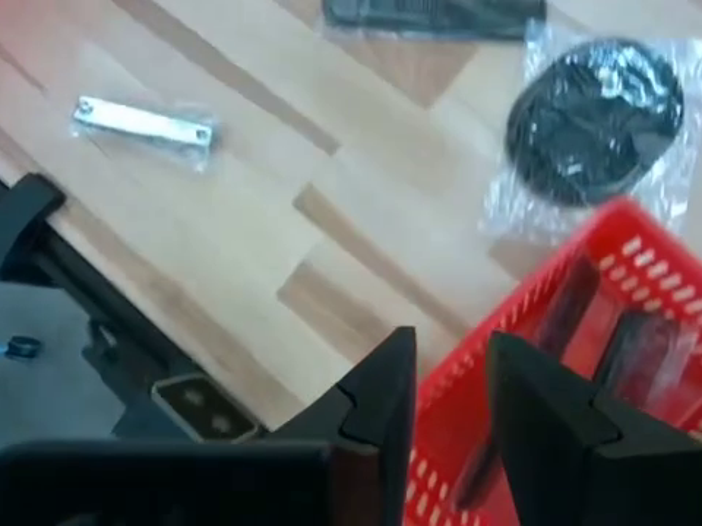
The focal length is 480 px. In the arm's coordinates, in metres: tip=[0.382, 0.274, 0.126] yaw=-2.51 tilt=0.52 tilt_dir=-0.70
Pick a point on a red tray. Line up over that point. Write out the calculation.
Red tray: pixel (699, 313)
Spot straight below the gripper: (462, 341)
Error right in the image ≈ 0.096 m
Error up in the image ≈ 0.011 m
Image right, in the arm's axes = (cos(yaw), sin(yaw)) = (cos(-2.51), sin(-2.51)) = (-0.807, -0.590)
Image up, in the arm's axes = (-sin(yaw), cos(yaw)) = (0.590, -0.807)
Move = error right × image right + error up × image up = 0.096 × (-0.807, -0.590) + 0.011 × (0.590, -0.807) = (-0.071, -0.066) m
New position = tip + move = (0.382, 0.274) + (-0.071, -0.066) = (0.311, 0.208) m
Length of the move = √((-0.071)² + (-0.066)²) = 0.097 m
Lined up before the move (within 0.02 m)? 0.097 ≥ 0.02, so no
